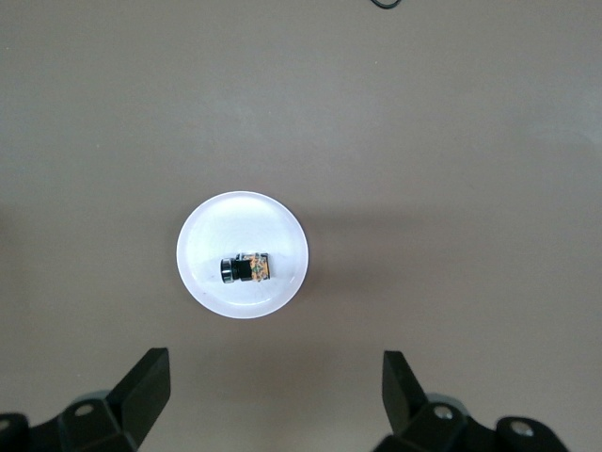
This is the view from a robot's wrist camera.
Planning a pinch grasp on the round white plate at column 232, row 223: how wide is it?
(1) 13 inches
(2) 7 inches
(2)
